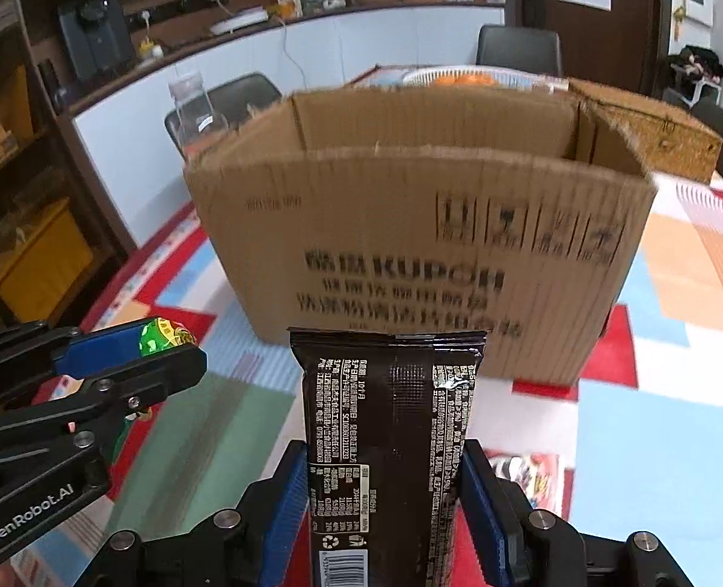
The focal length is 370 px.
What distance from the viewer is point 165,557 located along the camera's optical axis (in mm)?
59

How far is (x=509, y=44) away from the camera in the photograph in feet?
4.249

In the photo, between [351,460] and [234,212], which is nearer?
[351,460]

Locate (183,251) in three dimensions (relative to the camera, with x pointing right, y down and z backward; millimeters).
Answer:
(-217, -58, -416)

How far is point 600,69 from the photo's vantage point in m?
1.664

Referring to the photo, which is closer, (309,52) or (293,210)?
(293,210)

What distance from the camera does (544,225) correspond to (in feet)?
0.458

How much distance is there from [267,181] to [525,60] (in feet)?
5.517

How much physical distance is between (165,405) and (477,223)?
26.1cm

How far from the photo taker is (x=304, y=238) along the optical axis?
18.8 cm

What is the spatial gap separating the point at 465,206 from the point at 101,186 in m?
1.037

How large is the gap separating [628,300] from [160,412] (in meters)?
0.400

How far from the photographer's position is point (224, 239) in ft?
0.681

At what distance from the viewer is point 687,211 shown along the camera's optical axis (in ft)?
1.123

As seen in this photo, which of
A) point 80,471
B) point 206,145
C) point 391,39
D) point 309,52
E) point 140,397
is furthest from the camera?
point 391,39

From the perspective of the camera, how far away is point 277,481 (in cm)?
8.9

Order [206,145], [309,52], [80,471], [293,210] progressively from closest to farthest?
[80,471], [293,210], [206,145], [309,52]

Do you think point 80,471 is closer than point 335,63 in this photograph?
Yes

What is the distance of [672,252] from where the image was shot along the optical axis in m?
0.293

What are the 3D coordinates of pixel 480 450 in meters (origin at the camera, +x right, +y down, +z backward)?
(0.037, 0.048, -0.103)

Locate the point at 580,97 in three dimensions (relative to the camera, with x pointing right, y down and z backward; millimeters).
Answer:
(328, -322, -448)

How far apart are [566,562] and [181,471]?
0.247 meters

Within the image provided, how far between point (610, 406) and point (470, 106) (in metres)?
0.233
